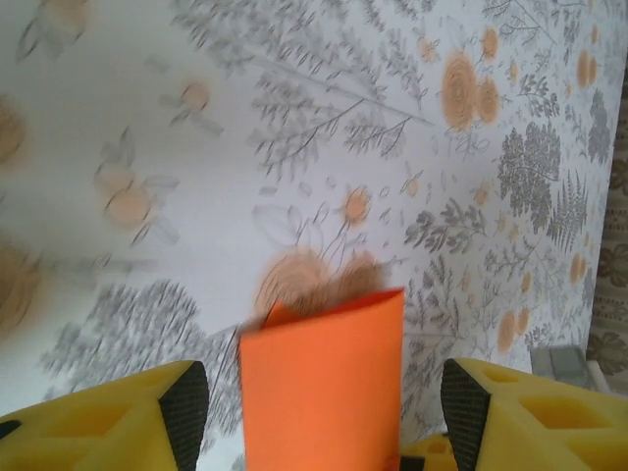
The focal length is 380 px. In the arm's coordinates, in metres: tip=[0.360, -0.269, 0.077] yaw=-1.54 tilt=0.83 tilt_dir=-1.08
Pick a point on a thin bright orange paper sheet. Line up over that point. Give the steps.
Thin bright orange paper sheet: pixel (321, 375)
Where the gripper would land: (204, 319)
Gap right in the image ≈ 0.050 m
Gap up in the image ≈ -0.037 m
Image right, in the arm's axes = (cos(yaw), sin(yaw)) = (cos(-1.54), sin(-1.54)) = (0.031, -1.000)
Image up, in the arm's axes = (-sin(yaw), cos(yaw)) = (1.000, 0.031)
Move = gap right * image right + gap up * image up = 0.050 * (0.031, -1.000) + (-0.037) * (1.000, 0.031) = (-0.035, -0.051) m
New position = tip + move = (0.360, -0.269) + (-0.035, -0.051) = (0.325, -0.320) m
Distance to move = sqrt((-0.035)^2 + (-0.051)^2) = 0.062 m
Lined up before the move (within 0.02 m)? 0.062 >= 0.02, so no
